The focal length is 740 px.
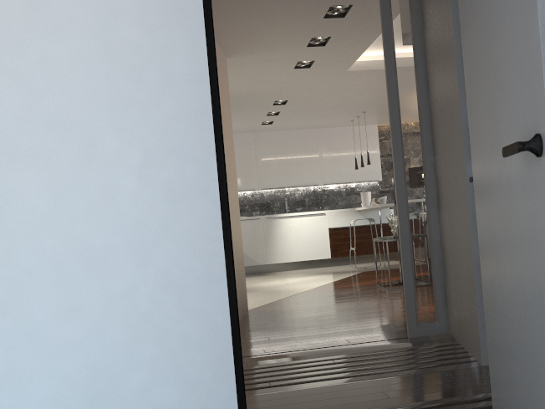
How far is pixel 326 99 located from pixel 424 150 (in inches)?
219

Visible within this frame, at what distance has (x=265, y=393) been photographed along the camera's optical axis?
3.61 m

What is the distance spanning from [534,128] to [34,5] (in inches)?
64.1

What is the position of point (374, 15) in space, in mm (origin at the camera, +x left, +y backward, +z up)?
(-856, -6156, 1583)

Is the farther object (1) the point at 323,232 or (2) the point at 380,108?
(1) the point at 323,232

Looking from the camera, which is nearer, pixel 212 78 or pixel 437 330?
pixel 212 78

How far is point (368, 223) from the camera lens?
1302 cm

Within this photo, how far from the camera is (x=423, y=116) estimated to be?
15.9 ft

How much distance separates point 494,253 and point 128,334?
1241mm

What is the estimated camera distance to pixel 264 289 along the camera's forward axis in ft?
31.1

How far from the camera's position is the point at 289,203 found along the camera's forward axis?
13582 mm

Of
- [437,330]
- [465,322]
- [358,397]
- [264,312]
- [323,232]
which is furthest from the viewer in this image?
[323,232]

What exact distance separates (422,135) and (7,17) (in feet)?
9.91

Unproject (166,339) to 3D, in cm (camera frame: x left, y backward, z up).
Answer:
(35, -247, -45)

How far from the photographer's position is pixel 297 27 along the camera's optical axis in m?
6.38

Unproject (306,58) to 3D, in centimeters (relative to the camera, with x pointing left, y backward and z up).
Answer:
(-36, -763, 150)

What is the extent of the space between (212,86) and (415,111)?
2601 millimetres

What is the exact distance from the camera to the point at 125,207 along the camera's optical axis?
2.48m

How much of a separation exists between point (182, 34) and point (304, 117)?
941cm

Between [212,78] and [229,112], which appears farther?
[229,112]

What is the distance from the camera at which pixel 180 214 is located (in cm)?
249

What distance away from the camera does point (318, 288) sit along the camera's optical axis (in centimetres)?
892

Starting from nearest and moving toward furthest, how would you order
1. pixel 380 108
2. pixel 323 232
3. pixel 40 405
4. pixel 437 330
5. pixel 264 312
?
1. pixel 40 405
2. pixel 437 330
3. pixel 264 312
4. pixel 380 108
5. pixel 323 232
